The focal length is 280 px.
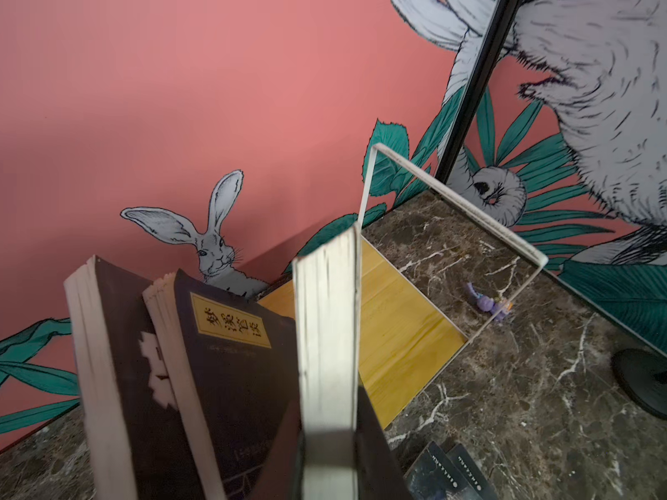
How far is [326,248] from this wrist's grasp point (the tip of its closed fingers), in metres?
0.055

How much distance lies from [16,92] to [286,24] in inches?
11.04

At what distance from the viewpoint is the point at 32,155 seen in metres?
0.267

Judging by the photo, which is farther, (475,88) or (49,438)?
(475,88)

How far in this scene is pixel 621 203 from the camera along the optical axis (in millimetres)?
566

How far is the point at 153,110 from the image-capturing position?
31.0 cm

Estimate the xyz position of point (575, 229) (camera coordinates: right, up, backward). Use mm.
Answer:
(557, 44, -654)

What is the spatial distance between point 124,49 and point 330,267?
0.337 metres

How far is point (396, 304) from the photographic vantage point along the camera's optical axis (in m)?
0.376

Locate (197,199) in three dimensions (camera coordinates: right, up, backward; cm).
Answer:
(-20.0, 7.0, -40.9)

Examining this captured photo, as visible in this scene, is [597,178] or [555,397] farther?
[597,178]

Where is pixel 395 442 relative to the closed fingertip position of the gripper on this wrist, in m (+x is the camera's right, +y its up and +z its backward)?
(0.102, -0.246, -0.370)

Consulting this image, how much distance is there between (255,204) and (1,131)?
29.2 centimetres

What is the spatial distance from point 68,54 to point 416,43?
50.3cm

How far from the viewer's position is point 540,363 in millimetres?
553

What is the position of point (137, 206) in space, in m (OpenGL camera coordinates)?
(-0.255, 0.053, -0.360)

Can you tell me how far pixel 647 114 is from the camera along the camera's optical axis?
48.5 centimetres

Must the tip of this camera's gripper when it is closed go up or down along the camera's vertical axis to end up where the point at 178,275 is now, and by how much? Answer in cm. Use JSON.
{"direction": "up", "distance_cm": 3.2}

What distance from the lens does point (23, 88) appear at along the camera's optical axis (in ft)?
0.782

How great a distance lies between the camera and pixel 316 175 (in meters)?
0.540

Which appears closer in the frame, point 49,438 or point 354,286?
point 354,286

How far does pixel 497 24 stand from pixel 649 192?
423 millimetres

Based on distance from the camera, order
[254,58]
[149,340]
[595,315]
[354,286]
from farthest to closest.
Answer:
[595,315], [254,58], [149,340], [354,286]

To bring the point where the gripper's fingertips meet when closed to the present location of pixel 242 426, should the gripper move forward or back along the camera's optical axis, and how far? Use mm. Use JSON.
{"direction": "forward", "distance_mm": 64}

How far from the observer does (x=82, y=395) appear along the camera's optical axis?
0.127 m

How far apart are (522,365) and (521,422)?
99 millimetres

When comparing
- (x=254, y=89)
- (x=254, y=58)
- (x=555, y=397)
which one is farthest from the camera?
(x=555, y=397)
